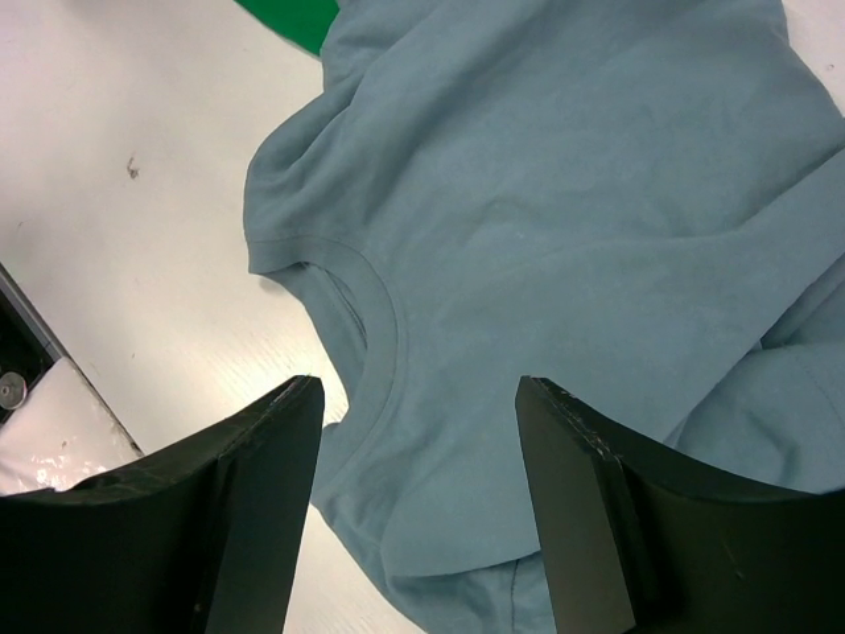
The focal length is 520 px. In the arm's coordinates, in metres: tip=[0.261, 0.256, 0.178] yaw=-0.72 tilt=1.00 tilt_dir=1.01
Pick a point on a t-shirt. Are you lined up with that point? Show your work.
T-shirt: pixel (585, 194)
Going straight down, the gripper lands at: (485, 383)
Error right in the picture ≈ 0.056 m
Error up in the picture ≈ 0.100 m
Picture right, in the arm's axes = (cos(yaw), sin(yaw)) = (cos(-0.72), sin(-0.72)) = (0.752, -0.659)
Picture up, in the arm's axes = (-sin(yaw), cos(yaw)) = (0.659, 0.752)
Move = error right × picture right + error up × picture up = 0.056 × (0.752, -0.659) + 0.100 × (0.659, 0.752) = (0.108, 0.038) m
New position = tip + move = (0.261, 0.256) + (0.108, 0.038) = (0.369, 0.294) m
Distance to move = √(0.108² + 0.038²) = 0.114 m
Lined up (within 0.02 m)? 0.114 ≥ 0.02, so no
